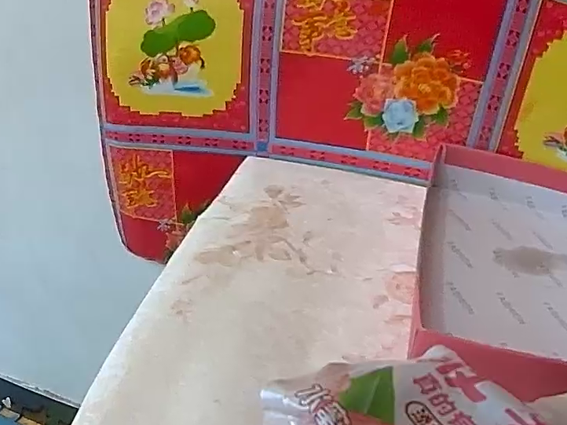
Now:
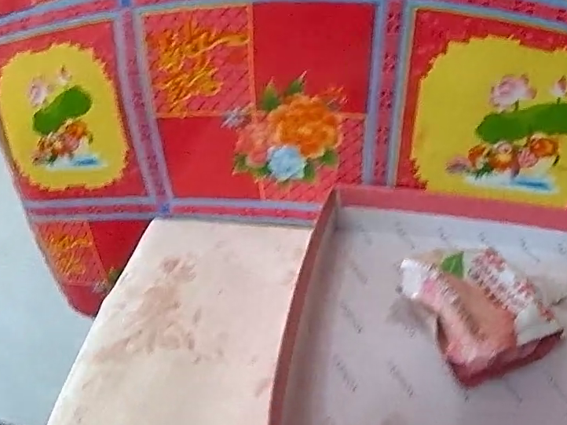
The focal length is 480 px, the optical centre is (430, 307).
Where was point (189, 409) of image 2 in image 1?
[307, 312]
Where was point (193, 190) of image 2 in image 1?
[298, 131]
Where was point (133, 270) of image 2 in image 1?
[233, 193]
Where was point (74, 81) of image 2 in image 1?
[201, 5]
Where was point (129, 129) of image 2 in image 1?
[249, 60]
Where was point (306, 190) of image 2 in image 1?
[412, 145]
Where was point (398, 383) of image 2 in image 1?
[509, 312]
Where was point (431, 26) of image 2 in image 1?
[552, 14]
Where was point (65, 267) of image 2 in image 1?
[133, 199]
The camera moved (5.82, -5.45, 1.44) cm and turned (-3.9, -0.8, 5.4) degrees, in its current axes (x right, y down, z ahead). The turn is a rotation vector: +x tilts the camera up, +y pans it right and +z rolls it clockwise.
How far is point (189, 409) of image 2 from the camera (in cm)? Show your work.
In image 1: (307, 312)
Lens distortion: too large to triangulate
Depth ≈ 20.2 cm
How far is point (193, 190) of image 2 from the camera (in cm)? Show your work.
In image 1: (298, 131)
Lens distortion: too large to triangulate
Depth ≈ 28.0 cm
